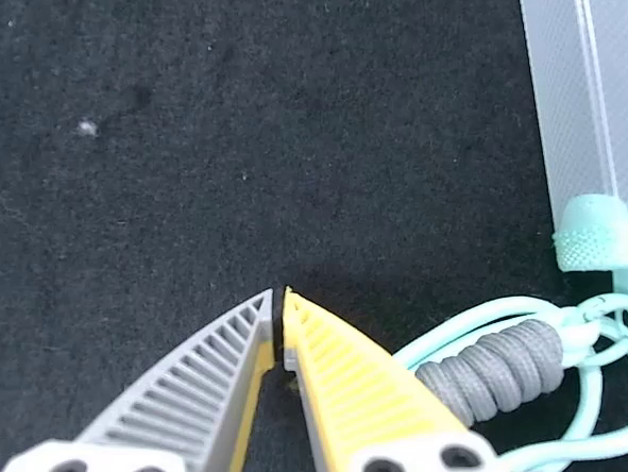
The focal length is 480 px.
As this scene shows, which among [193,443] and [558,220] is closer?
[193,443]

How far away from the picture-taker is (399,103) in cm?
13.9

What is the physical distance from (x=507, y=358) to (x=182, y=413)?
0.067 m

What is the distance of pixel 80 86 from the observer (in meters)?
0.136

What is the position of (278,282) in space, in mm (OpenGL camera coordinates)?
(-10, -13, -134)

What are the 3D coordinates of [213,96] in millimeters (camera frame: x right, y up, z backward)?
(-29, 40, -137)

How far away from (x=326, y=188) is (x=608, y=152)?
0.229ft

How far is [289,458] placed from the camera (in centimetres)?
13.1

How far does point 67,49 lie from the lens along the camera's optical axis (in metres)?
0.137

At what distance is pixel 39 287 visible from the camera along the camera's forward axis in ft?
0.433

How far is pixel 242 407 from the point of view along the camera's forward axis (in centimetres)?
10.0

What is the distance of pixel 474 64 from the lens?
141mm

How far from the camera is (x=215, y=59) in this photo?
0.138 m

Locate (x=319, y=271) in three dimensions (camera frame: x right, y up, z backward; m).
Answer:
(0.001, -0.010, -0.135)

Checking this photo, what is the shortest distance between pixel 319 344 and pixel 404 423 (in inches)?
1.07

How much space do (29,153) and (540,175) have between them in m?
0.145

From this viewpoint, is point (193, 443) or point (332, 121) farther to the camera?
point (332, 121)

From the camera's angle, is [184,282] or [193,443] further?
[184,282]

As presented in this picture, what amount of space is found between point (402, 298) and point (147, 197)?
0.077 meters

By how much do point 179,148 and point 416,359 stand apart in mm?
85

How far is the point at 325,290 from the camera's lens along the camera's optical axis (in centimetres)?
13.4
